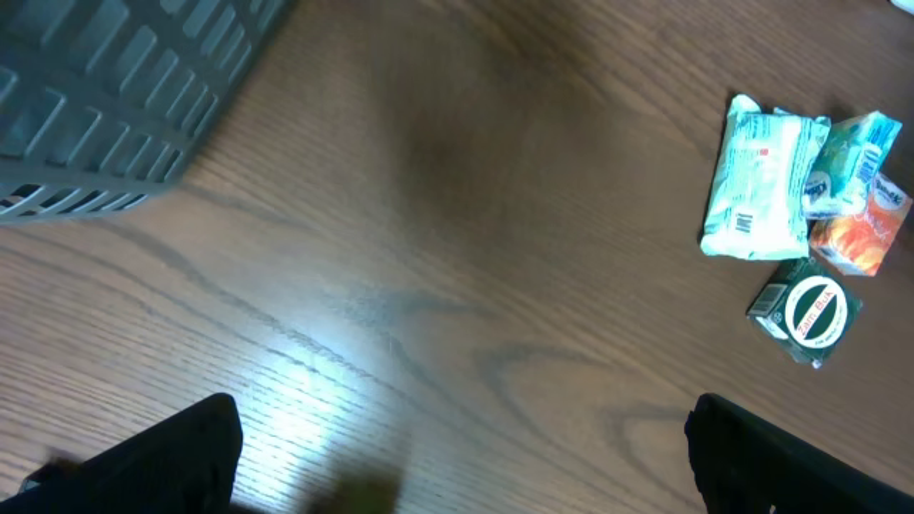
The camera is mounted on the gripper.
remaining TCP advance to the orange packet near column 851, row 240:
0.25 meters
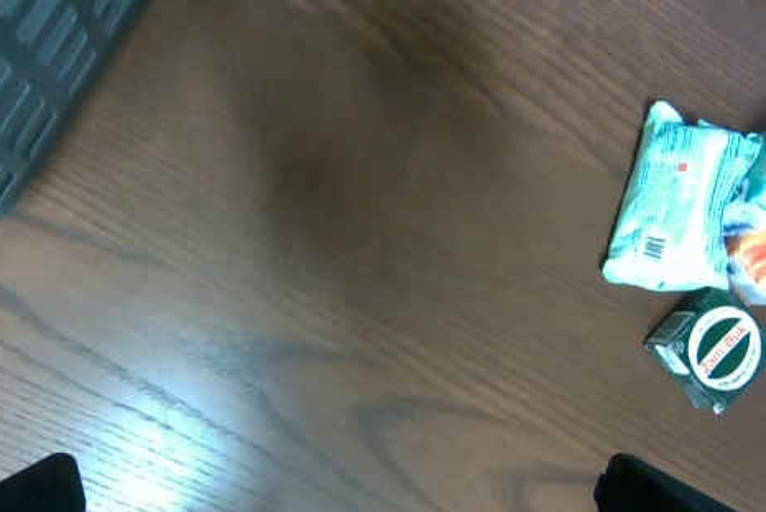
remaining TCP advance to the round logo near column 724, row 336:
0.24 meters
